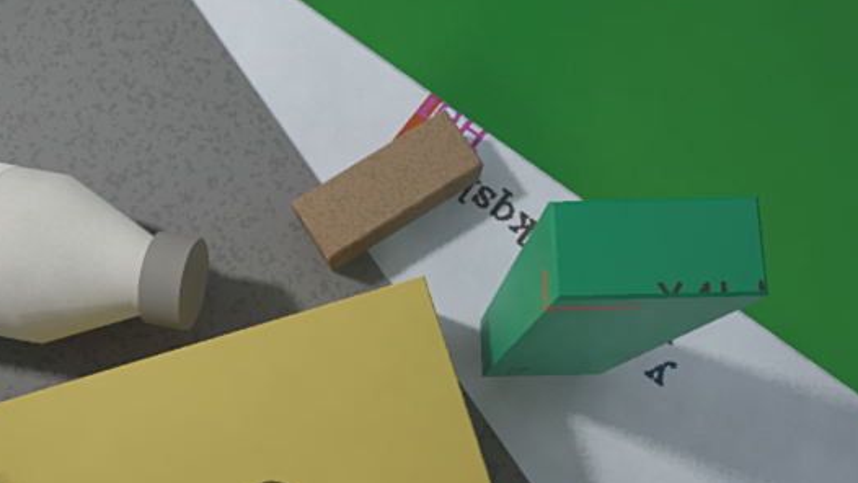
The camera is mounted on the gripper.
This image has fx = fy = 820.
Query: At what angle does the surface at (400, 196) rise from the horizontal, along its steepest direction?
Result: 0°
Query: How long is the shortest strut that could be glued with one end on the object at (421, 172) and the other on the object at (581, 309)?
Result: 43 mm
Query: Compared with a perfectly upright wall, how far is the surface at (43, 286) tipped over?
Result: 50°
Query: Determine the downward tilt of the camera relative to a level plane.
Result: 74°
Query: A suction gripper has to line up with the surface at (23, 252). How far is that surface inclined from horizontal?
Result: 27°
